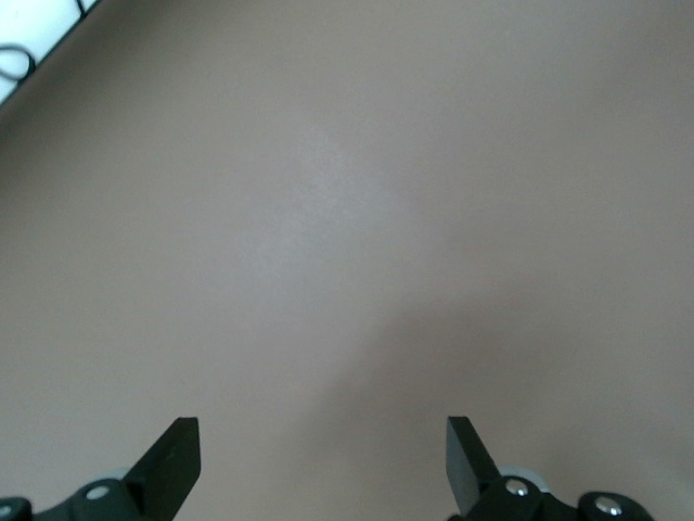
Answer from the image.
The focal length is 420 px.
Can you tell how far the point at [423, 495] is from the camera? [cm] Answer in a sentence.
The point at [423, 495] has a depth from the camera of 44 cm.
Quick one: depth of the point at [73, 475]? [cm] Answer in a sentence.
The point at [73, 475] is at a depth of 46 cm.
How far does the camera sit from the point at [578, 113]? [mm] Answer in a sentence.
Looking through the camera, the point at [578, 113] is about 445 mm away.
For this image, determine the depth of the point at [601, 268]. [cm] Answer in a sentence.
The camera sees the point at [601, 268] at a depth of 44 cm.
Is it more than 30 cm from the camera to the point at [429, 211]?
yes
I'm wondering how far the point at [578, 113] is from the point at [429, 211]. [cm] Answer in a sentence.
The distance separating the point at [429, 211] and the point at [578, 113] is roughly 19 cm.
